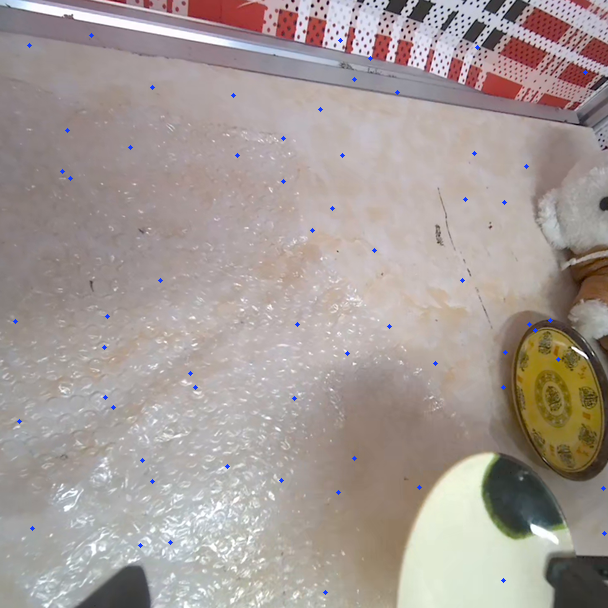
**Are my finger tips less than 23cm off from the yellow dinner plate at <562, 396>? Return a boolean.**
False

